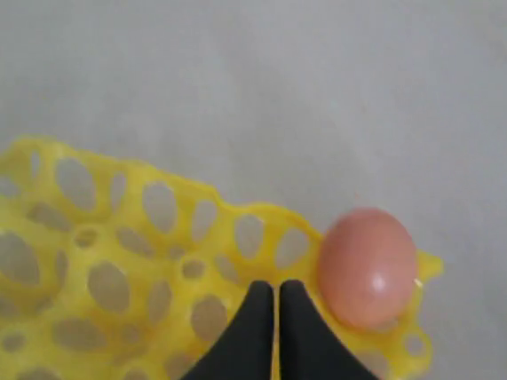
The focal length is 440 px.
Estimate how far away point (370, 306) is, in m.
0.180
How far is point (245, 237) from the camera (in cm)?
24.6
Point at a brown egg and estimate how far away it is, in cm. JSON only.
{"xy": [368, 262], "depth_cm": 18.1}
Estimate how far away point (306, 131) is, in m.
0.303
